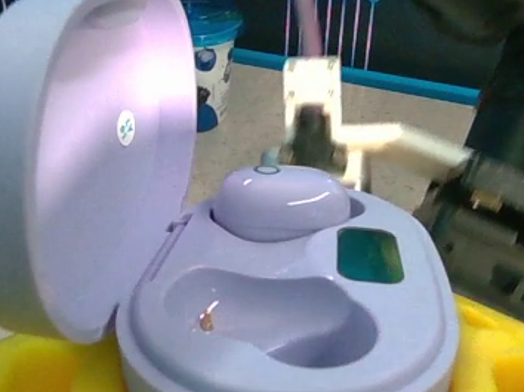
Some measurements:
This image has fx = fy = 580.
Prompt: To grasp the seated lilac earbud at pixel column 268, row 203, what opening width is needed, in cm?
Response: Approximately 1.1 centimetres.

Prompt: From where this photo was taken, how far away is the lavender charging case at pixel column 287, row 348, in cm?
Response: Approximately 6.5 centimetres.

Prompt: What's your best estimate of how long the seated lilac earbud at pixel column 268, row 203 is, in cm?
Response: Approximately 1.9 centimetres.

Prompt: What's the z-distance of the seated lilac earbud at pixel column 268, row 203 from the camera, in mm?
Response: Approximately 79 millimetres.

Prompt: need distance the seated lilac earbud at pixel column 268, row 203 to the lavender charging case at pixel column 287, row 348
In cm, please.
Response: Approximately 2.0 centimetres.

